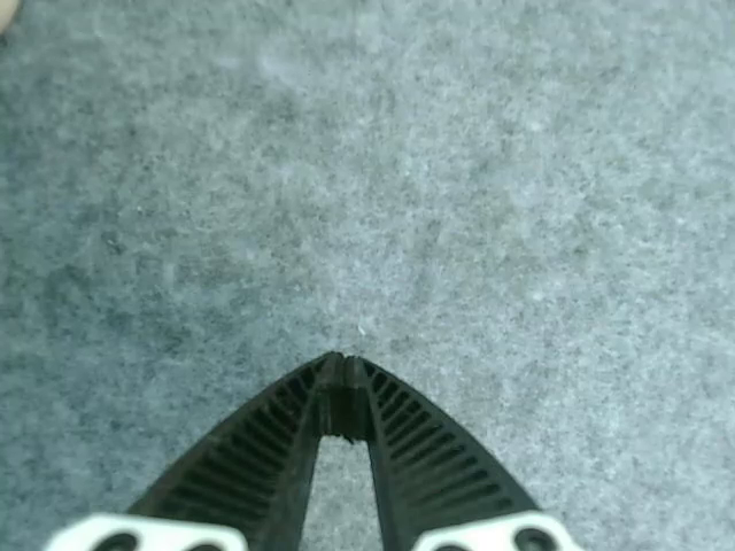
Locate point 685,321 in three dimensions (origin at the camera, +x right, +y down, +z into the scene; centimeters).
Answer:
(8.7, 1.3, 14.9)

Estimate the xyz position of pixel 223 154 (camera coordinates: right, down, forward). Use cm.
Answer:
(-4.1, -3.2, 13.6)

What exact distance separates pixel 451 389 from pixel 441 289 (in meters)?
0.027

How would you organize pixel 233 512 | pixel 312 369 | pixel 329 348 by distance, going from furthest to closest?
pixel 329 348, pixel 312 369, pixel 233 512

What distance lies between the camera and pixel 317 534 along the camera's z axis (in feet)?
0.429

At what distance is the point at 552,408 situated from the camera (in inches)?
5.60

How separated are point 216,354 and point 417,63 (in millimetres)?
96

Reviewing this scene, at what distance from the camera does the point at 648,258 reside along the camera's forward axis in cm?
14.9

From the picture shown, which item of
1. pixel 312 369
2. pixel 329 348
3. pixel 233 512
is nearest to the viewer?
pixel 233 512

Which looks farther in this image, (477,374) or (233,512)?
(477,374)

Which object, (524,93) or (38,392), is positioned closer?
(38,392)

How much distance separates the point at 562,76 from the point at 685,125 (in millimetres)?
40

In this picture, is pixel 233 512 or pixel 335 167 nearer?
pixel 233 512

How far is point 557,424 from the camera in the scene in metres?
0.142

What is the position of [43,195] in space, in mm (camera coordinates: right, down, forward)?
(-85, -20, 130)

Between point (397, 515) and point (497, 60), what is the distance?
0.124 m

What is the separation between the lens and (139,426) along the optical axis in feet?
0.422

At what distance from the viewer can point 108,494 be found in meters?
0.127

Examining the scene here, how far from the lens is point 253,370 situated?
0.436ft

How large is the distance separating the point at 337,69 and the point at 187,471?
10.8 cm

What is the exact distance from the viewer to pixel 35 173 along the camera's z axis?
13.0cm

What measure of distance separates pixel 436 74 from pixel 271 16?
0.048 metres

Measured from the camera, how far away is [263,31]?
140mm
